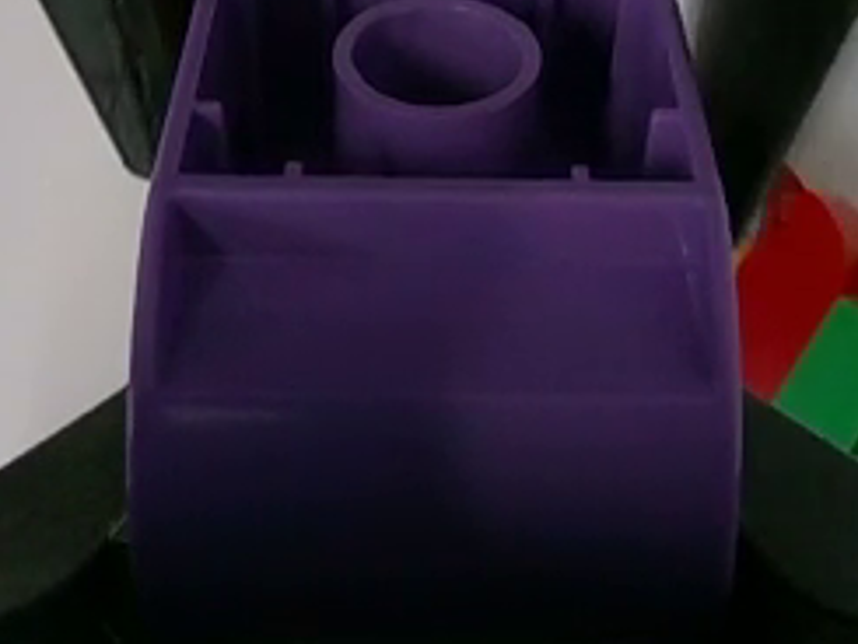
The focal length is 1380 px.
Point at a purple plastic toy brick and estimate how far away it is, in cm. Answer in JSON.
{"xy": [436, 400], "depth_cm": 7.1}
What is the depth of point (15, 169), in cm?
47.0
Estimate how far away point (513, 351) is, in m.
0.073
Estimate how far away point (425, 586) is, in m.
0.073
